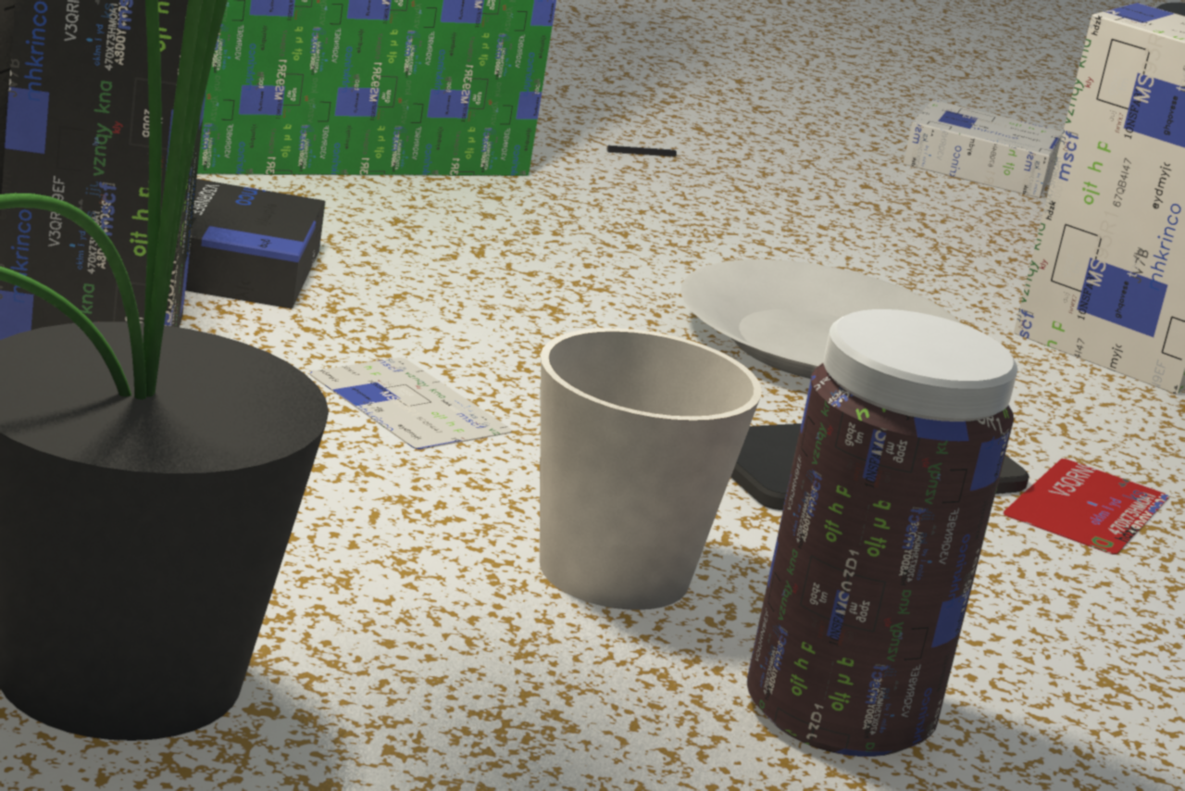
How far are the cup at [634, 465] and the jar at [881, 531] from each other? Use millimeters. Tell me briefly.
Between the cup at [634, 465] and the jar at [881, 531], the distance is 117 mm.
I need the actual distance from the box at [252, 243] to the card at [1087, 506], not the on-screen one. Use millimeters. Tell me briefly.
The distance of the box at [252, 243] from the card at [1087, 506] is about 413 mm.
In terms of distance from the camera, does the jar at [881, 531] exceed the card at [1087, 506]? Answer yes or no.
no
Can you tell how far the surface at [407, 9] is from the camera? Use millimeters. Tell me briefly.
The surface at [407, 9] is at a depth of 1335 mm.
